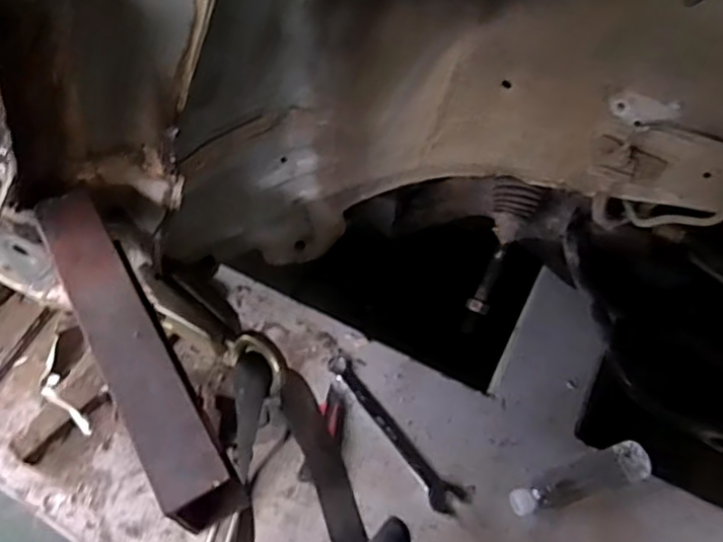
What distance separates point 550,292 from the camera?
1180 millimetres

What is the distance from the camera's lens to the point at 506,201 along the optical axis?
75.6 cm

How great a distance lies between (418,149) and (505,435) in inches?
20.56

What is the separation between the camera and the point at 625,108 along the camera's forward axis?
53.4cm

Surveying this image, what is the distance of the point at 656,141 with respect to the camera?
52.9cm

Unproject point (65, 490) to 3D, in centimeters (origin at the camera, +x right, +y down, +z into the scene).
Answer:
(-43.6, 32.2, 92.0)

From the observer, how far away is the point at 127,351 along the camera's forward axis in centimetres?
44.6

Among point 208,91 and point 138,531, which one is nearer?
point 208,91

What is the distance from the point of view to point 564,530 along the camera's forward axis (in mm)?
920

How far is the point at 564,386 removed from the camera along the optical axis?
3.502 ft

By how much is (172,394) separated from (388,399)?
0.635 meters

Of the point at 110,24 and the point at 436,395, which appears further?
the point at 436,395

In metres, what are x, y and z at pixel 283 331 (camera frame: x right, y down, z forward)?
(-0.140, 0.105, 1.111)

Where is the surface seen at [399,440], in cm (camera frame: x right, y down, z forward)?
(5.5, 25.8, 99.4)

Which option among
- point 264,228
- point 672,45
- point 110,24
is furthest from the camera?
point 264,228

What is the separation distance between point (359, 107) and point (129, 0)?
28.5cm

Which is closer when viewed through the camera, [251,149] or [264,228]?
[251,149]

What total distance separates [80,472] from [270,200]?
537 millimetres

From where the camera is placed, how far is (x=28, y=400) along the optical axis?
995 millimetres

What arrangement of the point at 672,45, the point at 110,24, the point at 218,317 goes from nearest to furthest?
the point at 110,24, the point at 672,45, the point at 218,317

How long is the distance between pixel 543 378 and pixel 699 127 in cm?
64.6

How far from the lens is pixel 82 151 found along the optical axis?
490mm

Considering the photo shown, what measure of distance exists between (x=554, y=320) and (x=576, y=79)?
669 millimetres
